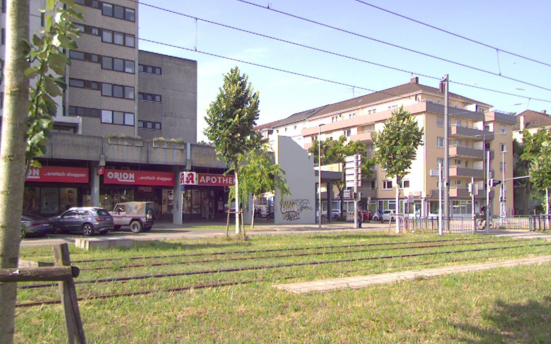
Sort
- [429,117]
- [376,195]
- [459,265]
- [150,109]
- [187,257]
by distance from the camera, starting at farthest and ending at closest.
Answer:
[376,195] > [429,117] > [150,109] > [187,257] > [459,265]

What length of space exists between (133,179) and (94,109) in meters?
13.8

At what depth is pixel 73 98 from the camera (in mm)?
42841

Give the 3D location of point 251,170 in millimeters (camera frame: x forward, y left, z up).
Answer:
(33784, 1945, 138)

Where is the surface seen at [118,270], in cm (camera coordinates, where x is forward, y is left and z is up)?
(876, 328, -197)

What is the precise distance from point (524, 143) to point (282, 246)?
6751cm

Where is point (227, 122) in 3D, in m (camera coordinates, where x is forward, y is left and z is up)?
(17.38, 1.95, 1.87)

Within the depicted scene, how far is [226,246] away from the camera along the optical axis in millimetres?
13738

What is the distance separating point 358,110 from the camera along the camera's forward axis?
72.0 metres

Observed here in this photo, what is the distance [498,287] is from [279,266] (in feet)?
13.6

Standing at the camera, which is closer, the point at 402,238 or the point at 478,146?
the point at 402,238

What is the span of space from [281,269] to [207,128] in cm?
1026

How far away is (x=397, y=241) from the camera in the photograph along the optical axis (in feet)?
57.0

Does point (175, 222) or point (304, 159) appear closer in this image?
point (175, 222)

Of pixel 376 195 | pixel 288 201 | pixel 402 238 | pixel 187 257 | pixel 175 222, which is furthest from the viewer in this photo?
pixel 376 195

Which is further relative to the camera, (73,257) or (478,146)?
(478,146)

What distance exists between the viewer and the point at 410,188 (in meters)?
62.6

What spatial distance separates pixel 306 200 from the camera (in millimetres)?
44511

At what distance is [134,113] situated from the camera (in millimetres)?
46717

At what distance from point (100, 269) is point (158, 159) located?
86.8 ft

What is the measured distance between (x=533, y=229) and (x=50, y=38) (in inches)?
1145

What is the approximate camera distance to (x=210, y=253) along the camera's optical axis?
12212mm

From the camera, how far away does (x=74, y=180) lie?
121 feet
